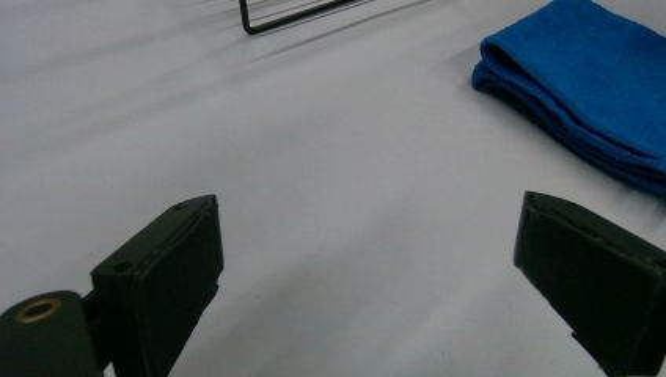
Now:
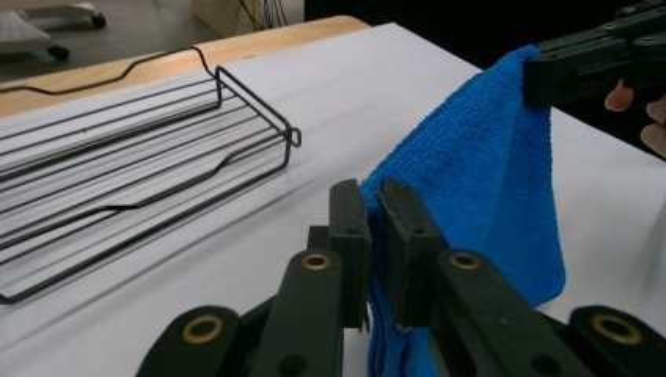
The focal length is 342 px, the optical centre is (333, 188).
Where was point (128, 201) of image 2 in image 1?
out of view
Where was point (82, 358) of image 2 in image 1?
[318, 72]
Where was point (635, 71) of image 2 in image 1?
out of view
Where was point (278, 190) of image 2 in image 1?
out of view
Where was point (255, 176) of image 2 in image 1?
out of view
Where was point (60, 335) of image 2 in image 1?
[294, 58]
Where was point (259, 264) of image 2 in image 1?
[440, 34]
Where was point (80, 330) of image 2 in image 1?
[309, 57]
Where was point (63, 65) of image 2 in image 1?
out of view
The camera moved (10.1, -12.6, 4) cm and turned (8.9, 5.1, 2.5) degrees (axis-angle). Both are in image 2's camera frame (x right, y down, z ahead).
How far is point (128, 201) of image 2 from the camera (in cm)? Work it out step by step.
Same point in image 1: out of view, so can't triangulate
Depth: about 24.7 cm
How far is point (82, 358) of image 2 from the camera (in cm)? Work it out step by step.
Same point in image 1: (318, 72)
Lens distortion: small
Without the rotation = (318, 72) rotated by (-8.9, -5.1, -2.5) degrees = (285, 129)
Parallax in y = 129 - 358 = -229 px
Pixels from centre = 129 - 188 = -59 px
Depth = (focal length * move down - pixels from centre * move ahead) / parallax = (342 * (-12.6) - (-59) * 4) / (-229) = (-4309.2 - (-236)) / (-229) = -4073.2 / (-229) = 17.8 cm
